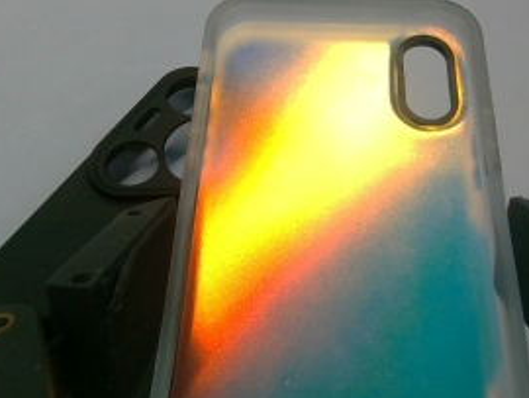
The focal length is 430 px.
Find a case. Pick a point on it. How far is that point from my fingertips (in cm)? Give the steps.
Where the fingertips would meet: at (333, 225), depth ≈ 11.2 cm
Case: at (343, 348), depth ≈ 7.9 cm
Ahead = object depth - fingertip depth = 7.9 - 11.2 = -3.3 cm
Right of the fingertips ≈ -0.1 cm
Down from the fingertips ≈ 2.2 cm
Distance = √(ahead² + right² + down²) = √((-3.3)² + (-0.1)² + 2.2²) = 4.0 cm
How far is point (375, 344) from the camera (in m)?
0.079
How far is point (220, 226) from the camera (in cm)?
8.7
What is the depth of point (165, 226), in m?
0.087
